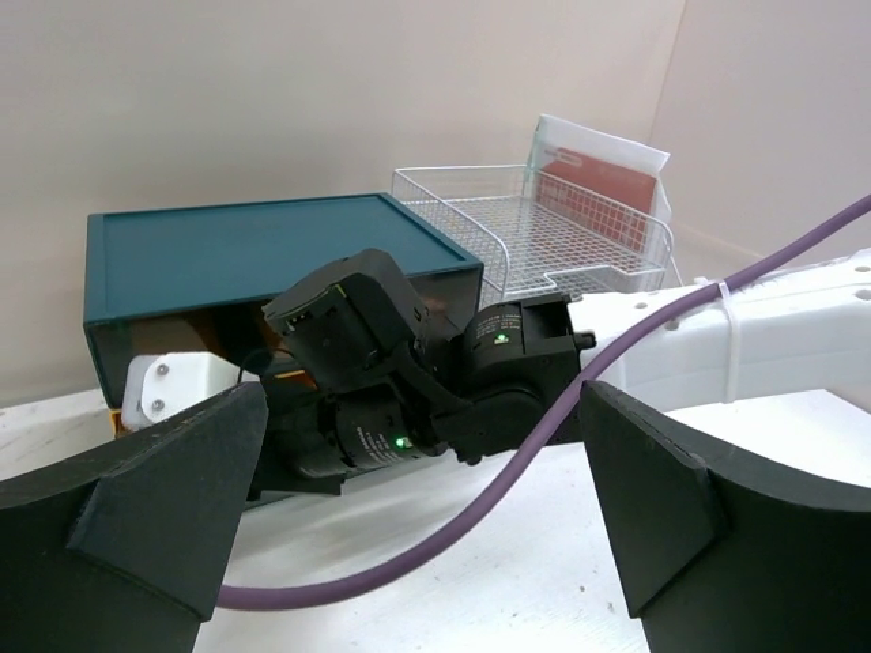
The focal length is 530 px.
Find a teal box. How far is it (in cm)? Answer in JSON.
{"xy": [180, 279], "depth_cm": 42.4}
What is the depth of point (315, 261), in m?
0.475
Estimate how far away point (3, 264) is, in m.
0.577
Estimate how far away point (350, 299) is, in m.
0.258
